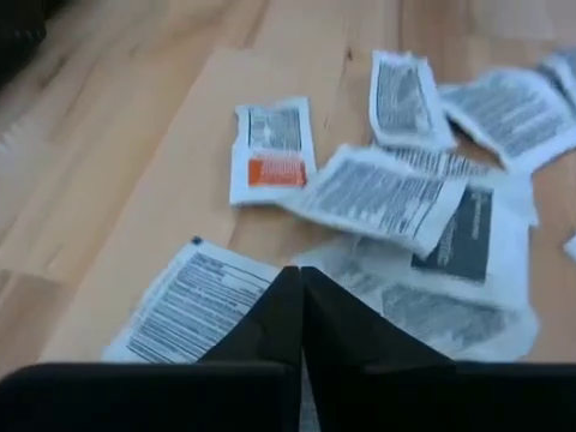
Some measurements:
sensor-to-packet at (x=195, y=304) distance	5 inches
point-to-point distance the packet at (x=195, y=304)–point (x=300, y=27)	7 inches
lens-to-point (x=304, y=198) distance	5 inches
